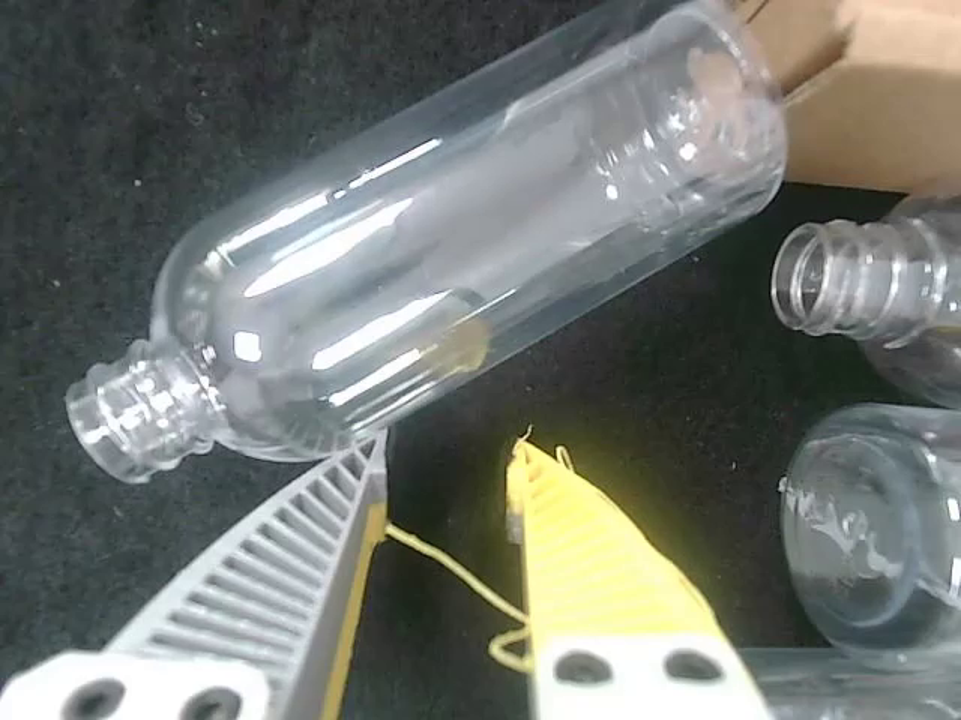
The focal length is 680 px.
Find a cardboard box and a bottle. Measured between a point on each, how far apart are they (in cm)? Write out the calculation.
Cardboard box: pixel (865, 68), depth ≈ 8.5 cm
Bottle: pixel (352, 291), depth ≈ 9.1 cm
Difference across the image ≈ 7.1 cm
Depth difference = 9.1 − 8.5 = 0.6 cm
Straight-line distance = √(difference across the image² + depth difference²) = √(7.1² + 0.6²) = 7.1 cm
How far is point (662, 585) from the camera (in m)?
0.09
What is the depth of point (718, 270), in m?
0.14
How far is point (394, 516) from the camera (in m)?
0.13
